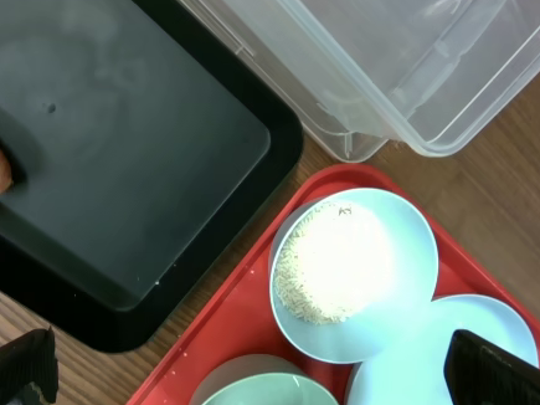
distance camera point (168, 185)
(in centimeters)
about 26.7 centimetres
Give me the range from the camera to point (304, 286). (in centimeters)
about 29.9 centimetres
Quick one: depth of point (502, 301), in centimeters?
about 34.8 centimetres
Work out whether point (327, 237) or point (512, 61) is the more distant one.
point (327, 237)
depth from camera for point (245, 399)
(in centimeters)
about 30.8 centimetres
